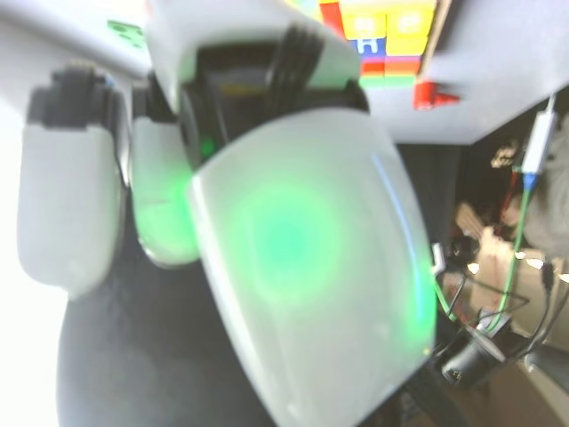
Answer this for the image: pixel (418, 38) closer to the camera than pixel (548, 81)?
Yes.
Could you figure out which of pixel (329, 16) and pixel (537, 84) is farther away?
Pixel (537, 84).
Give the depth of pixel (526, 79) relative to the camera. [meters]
0.327 m.
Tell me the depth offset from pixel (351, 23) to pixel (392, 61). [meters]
0.048 m.
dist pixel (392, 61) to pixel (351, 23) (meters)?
0.068 m.
